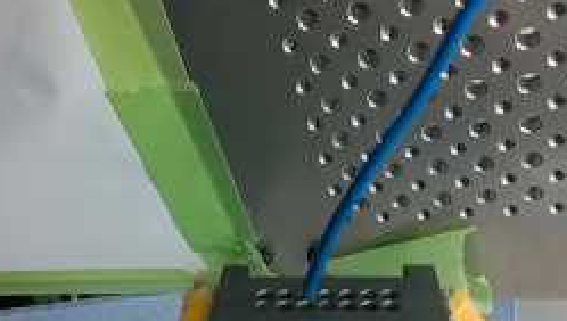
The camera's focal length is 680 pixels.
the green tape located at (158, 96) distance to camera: 31.7 cm
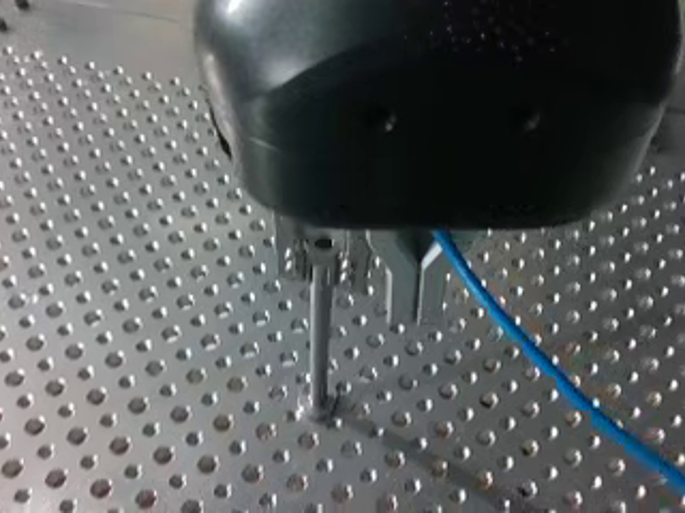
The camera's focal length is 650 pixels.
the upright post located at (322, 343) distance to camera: 25.8 cm
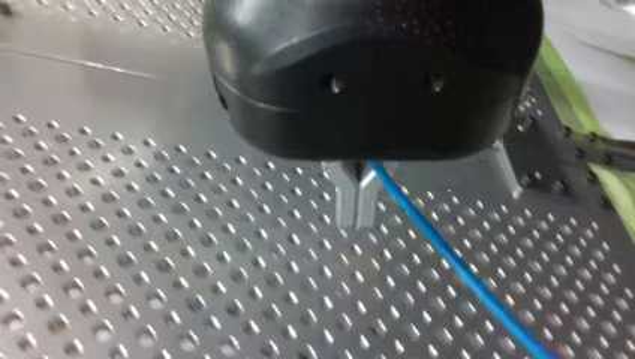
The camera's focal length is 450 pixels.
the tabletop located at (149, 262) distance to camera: 24.9 cm
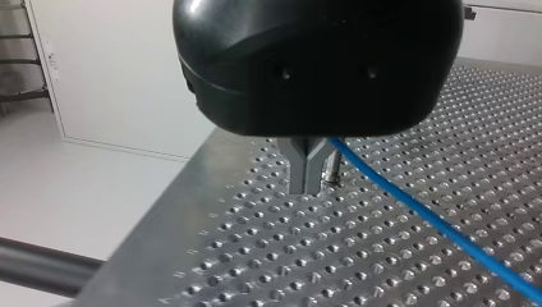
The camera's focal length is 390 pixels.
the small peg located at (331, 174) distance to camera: 34.5 cm
